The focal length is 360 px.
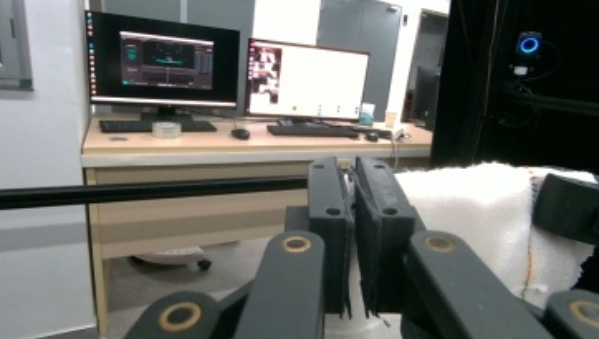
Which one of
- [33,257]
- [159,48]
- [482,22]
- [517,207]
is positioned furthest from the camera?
[159,48]

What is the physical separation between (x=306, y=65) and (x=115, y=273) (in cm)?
134.0

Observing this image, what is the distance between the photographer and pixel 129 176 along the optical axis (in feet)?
3.959

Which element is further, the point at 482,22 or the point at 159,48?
the point at 159,48

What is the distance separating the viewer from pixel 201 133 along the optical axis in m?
1.480

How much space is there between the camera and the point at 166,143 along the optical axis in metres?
1.290

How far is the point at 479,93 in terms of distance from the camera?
4.374 feet

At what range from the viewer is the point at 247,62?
164.1 centimetres

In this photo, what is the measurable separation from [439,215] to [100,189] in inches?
36.44

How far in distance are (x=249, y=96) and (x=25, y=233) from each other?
99.6 cm

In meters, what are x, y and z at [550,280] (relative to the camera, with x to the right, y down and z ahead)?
(0.113, 0.050, 0.157)

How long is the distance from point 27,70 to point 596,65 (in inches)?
68.12

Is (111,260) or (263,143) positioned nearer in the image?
(263,143)

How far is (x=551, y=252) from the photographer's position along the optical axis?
15.3cm

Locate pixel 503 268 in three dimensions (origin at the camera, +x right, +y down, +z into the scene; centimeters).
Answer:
(9.2, 4.5, 15.8)

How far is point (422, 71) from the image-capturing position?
240.4 cm

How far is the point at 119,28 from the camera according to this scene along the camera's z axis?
1422 mm

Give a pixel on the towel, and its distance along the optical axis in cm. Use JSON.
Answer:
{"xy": [488, 217], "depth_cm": 15.4}
